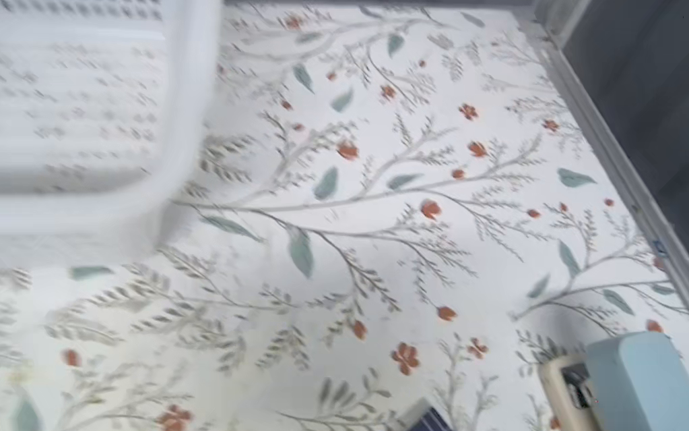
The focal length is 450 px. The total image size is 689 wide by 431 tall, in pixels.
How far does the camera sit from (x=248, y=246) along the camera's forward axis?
0.295 metres

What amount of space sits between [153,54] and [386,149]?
0.198m

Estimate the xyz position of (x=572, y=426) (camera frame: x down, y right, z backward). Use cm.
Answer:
(11.1, 12.9, -25.0)

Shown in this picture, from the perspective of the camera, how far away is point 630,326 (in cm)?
30.0

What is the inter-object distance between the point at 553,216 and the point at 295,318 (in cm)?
21.1

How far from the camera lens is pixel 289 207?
12.44 inches

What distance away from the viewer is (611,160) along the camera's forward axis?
0.418m

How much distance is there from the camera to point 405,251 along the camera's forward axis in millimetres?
310

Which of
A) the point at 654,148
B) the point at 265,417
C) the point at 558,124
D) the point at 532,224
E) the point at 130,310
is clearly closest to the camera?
the point at 265,417

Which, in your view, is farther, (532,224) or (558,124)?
(558,124)

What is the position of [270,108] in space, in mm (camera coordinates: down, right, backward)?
(-79, -59, -363)

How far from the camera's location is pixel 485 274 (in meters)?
0.308

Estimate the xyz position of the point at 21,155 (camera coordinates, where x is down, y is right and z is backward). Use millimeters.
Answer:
(-36, -211, -303)

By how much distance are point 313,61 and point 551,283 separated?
25.8 cm

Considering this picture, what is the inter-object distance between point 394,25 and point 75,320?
0.357 meters

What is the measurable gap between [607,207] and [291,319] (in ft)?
0.867

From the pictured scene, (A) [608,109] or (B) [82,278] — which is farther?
(A) [608,109]

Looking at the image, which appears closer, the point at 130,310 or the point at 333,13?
the point at 130,310

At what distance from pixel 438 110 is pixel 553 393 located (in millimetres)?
226

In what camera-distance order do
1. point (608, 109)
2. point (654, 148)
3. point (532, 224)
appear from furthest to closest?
point (608, 109) → point (654, 148) → point (532, 224)

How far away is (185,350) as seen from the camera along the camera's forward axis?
255mm

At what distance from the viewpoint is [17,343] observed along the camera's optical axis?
24.5 cm

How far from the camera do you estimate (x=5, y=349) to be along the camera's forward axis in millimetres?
243
